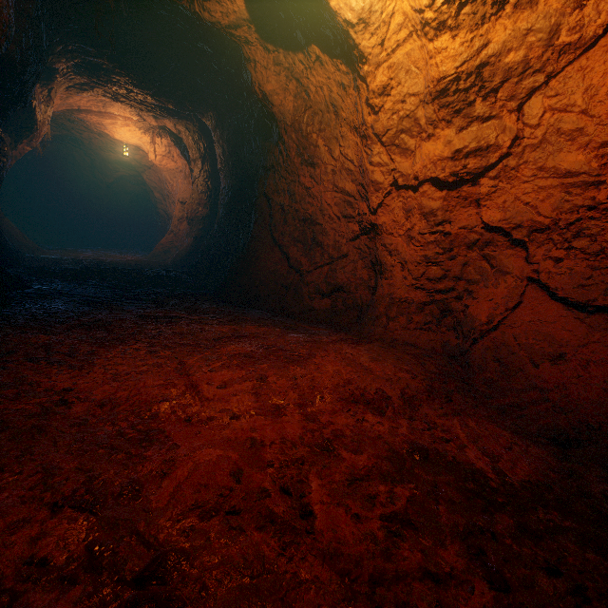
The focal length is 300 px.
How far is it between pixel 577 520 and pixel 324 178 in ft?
17.1

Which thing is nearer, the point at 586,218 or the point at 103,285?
the point at 586,218

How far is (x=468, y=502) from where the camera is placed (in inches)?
69.4

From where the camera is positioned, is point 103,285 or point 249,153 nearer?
point 103,285

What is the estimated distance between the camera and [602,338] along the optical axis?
2.60 metres

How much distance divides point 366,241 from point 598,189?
114 inches

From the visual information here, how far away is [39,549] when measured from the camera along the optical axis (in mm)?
1191

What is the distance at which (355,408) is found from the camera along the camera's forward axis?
255 cm

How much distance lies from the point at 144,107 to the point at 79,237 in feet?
30.0

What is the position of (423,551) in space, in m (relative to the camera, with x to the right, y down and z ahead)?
(0.55, 1.14, 1.40)

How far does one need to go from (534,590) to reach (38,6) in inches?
344

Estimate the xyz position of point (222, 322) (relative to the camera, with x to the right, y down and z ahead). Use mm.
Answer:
(-1220, 278, 4566)

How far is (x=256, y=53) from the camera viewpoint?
5.02 m

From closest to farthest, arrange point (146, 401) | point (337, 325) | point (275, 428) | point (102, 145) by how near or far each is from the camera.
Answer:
point (275, 428) → point (146, 401) → point (337, 325) → point (102, 145)

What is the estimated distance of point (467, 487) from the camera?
1864mm

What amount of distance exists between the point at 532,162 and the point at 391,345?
2545mm

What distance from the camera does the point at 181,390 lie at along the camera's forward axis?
2508mm

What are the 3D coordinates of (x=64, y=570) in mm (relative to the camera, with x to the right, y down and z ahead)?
(-895, 995, 1135)

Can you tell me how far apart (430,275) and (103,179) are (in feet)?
52.4

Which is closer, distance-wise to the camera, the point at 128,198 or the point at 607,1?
the point at 607,1

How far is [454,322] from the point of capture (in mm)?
4047

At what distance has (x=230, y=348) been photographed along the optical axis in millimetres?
3463

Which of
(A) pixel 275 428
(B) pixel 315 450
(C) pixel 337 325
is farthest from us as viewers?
(C) pixel 337 325
